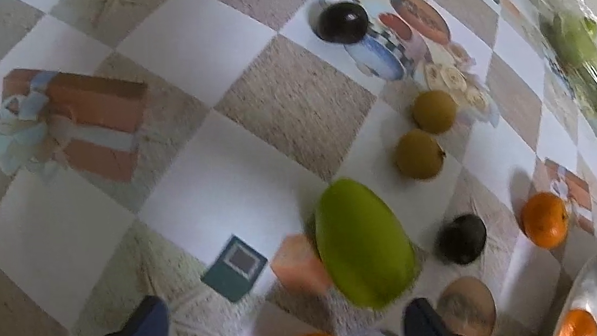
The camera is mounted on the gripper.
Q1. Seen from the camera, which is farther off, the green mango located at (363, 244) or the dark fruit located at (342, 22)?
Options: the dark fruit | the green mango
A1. the dark fruit

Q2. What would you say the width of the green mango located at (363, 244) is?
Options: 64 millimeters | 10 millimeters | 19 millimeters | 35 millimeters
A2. 35 millimeters

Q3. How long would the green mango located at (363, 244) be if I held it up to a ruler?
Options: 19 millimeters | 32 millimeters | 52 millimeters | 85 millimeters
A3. 52 millimeters

